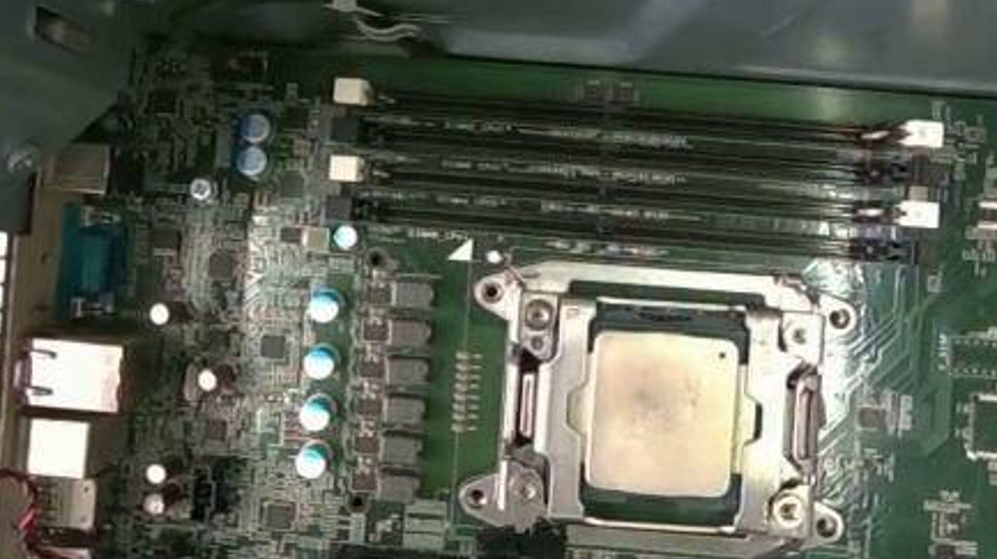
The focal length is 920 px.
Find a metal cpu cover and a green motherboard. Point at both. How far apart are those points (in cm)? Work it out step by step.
Metal cpu cover: pixel (661, 385), depth ≈ 23.9 cm
Green motherboard: pixel (314, 212), depth ≈ 25.2 cm
Difference across the image ≈ 10.3 cm
Depth difference = 25.2 − 23.9 = 1.3 cm
Total distance = √(difference across the image² + depth difference²) = √(10.3² + 1.3²) = 10.4 cm
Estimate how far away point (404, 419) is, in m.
0.242
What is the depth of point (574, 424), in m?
0.240
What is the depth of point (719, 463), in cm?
23.8
